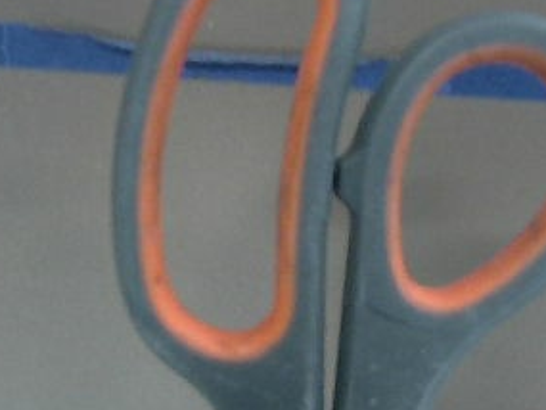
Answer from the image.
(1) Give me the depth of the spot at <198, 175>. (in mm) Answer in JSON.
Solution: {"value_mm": 211}
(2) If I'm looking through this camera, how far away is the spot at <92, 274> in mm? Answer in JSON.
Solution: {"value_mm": 214}
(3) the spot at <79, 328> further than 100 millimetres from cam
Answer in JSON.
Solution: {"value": true}
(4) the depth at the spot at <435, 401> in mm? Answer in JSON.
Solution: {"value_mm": 223}
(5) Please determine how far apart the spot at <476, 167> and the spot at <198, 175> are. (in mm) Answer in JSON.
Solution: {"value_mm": 66}
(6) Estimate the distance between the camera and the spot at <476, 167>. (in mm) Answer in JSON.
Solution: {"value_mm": 214}
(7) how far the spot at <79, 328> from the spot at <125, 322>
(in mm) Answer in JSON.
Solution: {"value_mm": 11}
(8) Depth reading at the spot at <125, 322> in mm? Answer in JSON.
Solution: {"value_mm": 216}
